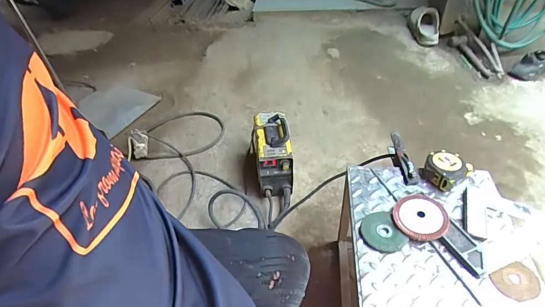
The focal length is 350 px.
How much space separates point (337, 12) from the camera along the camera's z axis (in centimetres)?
185.1

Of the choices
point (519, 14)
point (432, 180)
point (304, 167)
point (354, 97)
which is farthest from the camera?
point (519, 14)

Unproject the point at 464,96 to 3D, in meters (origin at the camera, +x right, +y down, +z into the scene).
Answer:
(0.803, -0.238, 1.467)

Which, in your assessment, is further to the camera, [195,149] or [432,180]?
[195,149]

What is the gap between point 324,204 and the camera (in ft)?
3.521

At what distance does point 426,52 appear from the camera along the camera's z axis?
1.805 m

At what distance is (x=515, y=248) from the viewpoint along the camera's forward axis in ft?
2.046

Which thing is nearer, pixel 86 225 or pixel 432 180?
pixel 86 225

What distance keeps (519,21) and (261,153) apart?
159.0 cm

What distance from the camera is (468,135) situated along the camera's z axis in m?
1.317

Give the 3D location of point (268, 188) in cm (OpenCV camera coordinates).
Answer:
(-1.1, 10.7, 106.7)

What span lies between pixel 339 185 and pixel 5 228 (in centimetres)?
103.1

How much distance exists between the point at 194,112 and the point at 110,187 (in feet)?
4.075

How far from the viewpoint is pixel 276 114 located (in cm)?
109.6

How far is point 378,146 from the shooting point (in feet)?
4.028

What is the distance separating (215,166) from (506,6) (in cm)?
160.9

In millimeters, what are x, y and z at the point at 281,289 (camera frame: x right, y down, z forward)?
(9, 148, 383)

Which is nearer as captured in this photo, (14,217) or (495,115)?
(14,217)

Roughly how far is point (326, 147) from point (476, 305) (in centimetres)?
79.8

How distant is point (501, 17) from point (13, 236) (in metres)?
2.117

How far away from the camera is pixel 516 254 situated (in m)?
0.615

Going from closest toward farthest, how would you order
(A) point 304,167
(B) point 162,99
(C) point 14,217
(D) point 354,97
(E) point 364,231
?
(C) point 14,217
(E) point 364,231
(A) point 304,167
(D) point 354,97
(B) point 162,99

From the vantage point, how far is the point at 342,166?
3.896 feet
